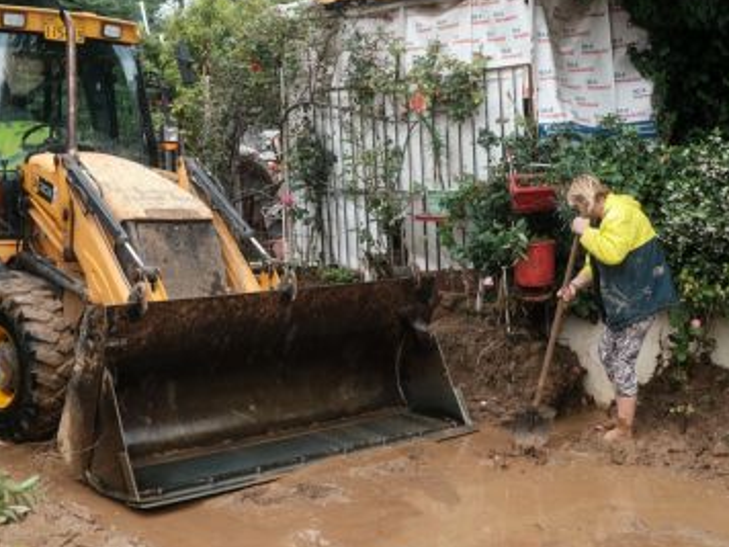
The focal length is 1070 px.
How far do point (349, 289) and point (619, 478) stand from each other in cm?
208

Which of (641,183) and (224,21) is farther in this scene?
(224,21)

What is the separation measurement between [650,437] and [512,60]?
4.07 metres

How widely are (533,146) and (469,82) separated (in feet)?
4.86

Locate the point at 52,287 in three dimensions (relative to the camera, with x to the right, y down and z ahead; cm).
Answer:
(-200, 9, 681)

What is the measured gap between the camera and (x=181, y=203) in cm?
706

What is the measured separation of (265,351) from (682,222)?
2992mm

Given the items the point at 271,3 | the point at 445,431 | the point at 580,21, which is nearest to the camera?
the point at 445,431

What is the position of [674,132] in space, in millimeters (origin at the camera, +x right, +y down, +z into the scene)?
(2734, -1247, 9446)

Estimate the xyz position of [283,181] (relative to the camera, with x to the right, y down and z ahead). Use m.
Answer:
(-0.88, -1.01, 11.61)

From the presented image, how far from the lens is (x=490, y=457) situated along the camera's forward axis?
266 inches

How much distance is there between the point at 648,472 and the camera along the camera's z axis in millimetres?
6630

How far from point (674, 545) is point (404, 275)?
9.62 feet

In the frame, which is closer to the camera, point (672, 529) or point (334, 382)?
point (672, 529)

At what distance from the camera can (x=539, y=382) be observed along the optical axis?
748 cm

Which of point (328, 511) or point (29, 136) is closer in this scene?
point (328, 511)

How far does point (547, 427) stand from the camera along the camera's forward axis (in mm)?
7177

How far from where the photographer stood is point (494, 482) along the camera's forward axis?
6.33m

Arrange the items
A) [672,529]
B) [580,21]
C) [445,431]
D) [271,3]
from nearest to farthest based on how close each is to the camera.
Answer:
[672,529]
[445,431]
[580,21]
[271,3]

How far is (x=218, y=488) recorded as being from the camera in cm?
592

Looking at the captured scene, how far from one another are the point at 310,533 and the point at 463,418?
2.06 m

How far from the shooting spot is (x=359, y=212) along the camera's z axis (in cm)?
1114

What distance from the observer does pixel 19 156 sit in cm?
747
